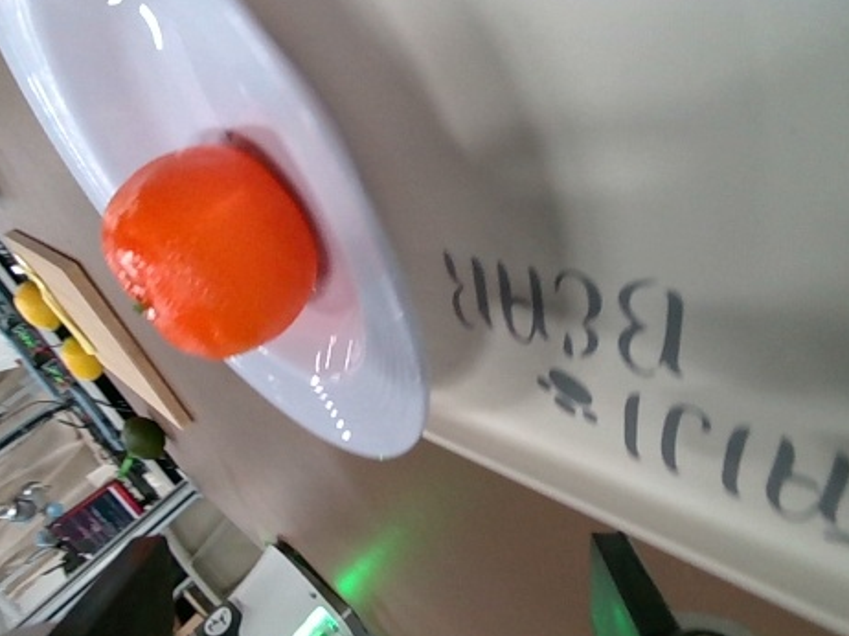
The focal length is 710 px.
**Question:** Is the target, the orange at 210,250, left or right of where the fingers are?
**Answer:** Easy: left.

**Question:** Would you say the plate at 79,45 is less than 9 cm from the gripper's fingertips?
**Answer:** No.

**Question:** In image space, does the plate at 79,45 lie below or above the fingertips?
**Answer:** In the frame, the plate at 79,45 is above the fingertips.

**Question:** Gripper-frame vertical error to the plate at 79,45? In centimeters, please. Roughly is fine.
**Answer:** You'd move 14 cm up.

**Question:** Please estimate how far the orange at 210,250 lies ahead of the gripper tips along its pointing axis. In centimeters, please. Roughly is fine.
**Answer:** That'd be 7 cm.

